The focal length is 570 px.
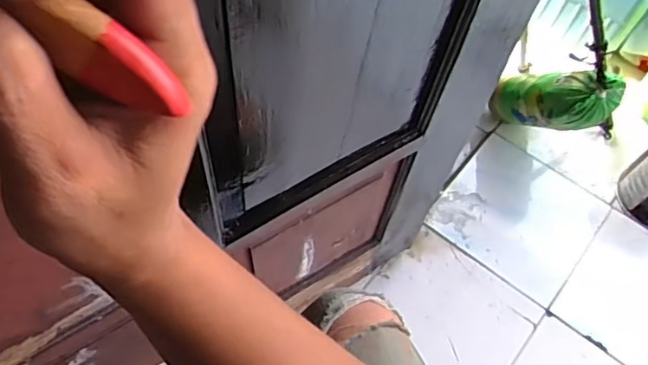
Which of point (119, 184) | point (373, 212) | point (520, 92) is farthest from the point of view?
point (520, 92)

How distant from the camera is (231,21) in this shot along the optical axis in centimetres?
35.9

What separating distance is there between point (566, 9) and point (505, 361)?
0.839 meters

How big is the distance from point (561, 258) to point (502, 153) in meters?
0.262

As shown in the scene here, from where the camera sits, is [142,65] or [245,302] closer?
[142,65]

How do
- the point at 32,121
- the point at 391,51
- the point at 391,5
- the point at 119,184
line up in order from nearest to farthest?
the point at 32,121
the point at 119,184
the point at 391,5
the point at 391,51

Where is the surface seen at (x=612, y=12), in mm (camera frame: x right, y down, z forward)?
(677, -399, 1383)

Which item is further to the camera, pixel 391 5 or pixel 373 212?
pixel 373 212

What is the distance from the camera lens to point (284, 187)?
59.6 cm

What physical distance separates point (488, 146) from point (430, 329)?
45.2cm

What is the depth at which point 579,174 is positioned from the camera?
1.274 metres

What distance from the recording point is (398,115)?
630mm

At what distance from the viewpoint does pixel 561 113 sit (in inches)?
41.66

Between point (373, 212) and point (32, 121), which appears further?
point (373, 212)

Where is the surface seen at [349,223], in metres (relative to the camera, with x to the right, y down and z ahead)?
(0.036, 0.059, 0.817)

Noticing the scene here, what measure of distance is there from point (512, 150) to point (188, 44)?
1.220 m

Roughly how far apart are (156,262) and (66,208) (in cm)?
5.1

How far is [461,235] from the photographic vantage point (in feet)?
3.820

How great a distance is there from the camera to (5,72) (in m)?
0.132

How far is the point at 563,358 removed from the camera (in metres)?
1.079

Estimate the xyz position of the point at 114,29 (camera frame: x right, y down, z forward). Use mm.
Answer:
(-55, -40, 146)

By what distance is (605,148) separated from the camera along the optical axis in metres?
1.305
